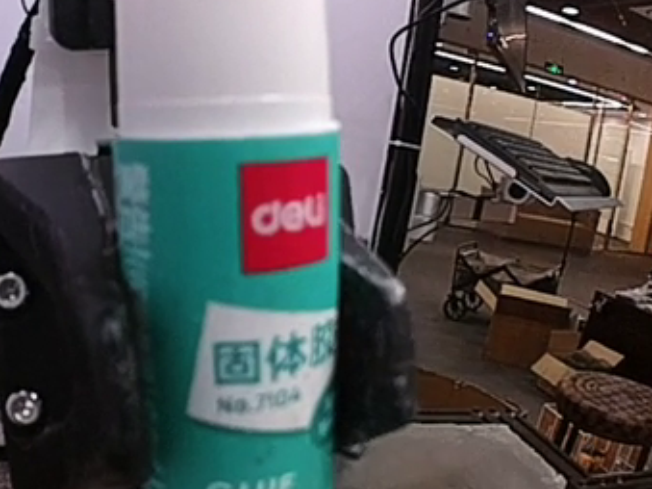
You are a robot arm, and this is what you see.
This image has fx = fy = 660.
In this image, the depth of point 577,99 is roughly 469.6 centimeters.
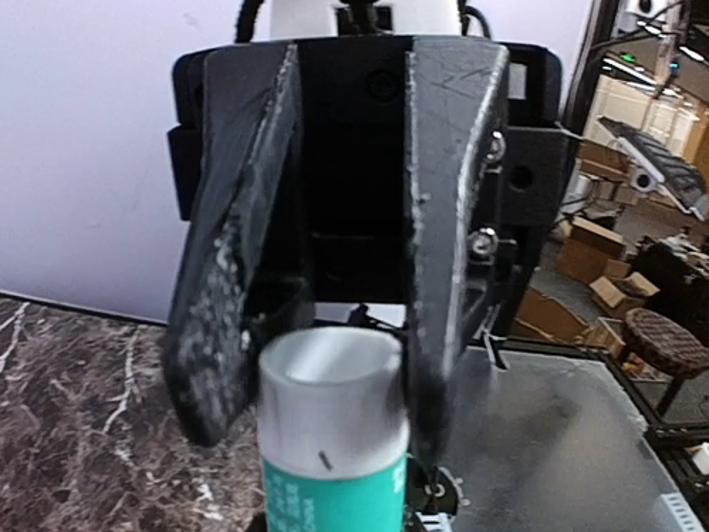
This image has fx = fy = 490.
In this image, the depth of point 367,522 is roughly 6.4 centimeters.
